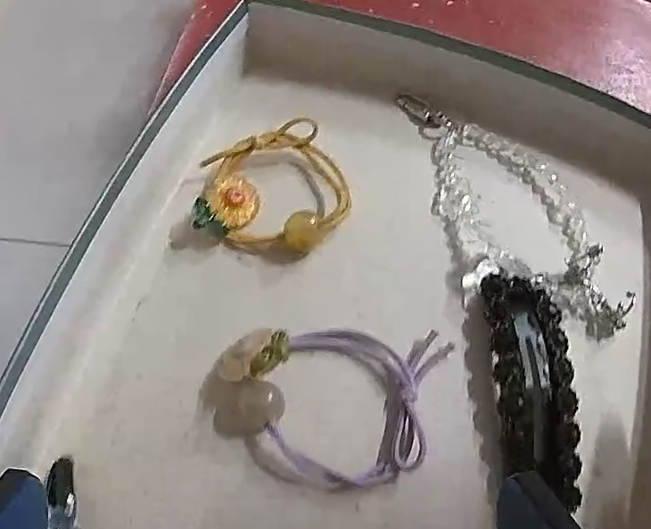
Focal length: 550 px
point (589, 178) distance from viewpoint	214 millimetres.
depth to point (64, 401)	152 millimetres.
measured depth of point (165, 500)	144 millimetres.
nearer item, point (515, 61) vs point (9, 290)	Point (515, 61).
